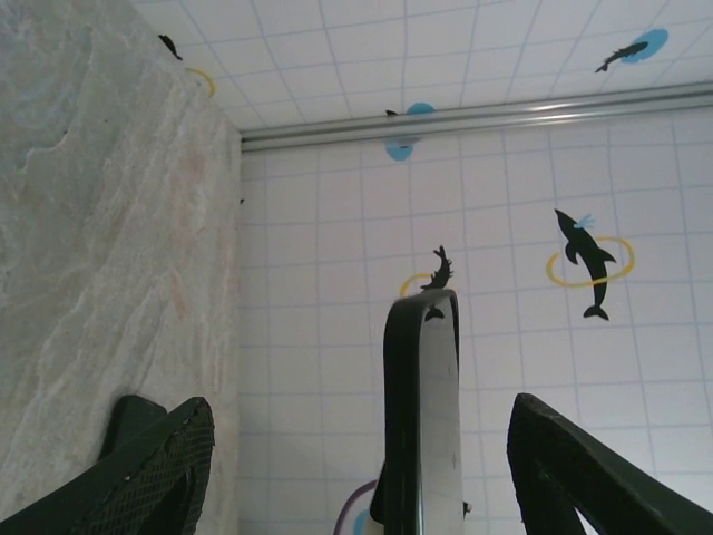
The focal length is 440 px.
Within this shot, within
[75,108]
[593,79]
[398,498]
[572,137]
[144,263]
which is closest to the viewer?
[398,498]

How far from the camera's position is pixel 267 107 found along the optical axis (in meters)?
0.705

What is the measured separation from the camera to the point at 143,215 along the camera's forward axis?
1.473ft

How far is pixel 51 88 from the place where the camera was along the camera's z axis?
0.340 m

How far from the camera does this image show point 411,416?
0.119 meters

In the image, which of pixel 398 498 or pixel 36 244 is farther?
pixel 36 244

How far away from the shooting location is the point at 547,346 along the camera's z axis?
68.6 cm

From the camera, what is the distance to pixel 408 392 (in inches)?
4.72

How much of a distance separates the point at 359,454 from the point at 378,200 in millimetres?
421

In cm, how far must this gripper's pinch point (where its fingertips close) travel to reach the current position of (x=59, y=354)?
33.2

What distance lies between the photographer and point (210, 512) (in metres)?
0.552

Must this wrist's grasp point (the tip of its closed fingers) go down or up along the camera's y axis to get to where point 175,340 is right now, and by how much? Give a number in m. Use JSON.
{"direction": "down", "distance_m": 0.048}

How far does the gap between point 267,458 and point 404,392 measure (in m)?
0.676

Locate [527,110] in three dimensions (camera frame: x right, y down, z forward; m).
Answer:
(0.285, -0.263, 0.718)

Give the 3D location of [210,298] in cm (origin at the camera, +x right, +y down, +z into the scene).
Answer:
(-19.6, 3.8, 58.9)

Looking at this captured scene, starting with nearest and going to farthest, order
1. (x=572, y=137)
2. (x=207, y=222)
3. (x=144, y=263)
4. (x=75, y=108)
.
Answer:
(x=75, y=108) < (x=144, y=263) < (x=207, y=222) < (x=572, y=137)

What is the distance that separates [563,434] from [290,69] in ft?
2.073

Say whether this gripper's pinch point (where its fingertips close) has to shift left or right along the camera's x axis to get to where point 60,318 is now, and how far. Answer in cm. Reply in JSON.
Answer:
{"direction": "left", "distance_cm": 23.1}

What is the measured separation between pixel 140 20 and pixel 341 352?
52.5 cm

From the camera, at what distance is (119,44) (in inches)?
16.79

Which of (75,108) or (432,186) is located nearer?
(75,108)

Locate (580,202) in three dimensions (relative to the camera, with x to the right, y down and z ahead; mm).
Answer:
(369, -110, 710)

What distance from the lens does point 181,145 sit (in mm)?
534

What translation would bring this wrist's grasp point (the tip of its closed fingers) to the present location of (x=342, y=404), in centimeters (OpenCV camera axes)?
(-2.2, 18.7, 61.9)

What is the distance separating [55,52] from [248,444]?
1.972 feet

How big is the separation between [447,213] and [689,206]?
37.9 centimetres
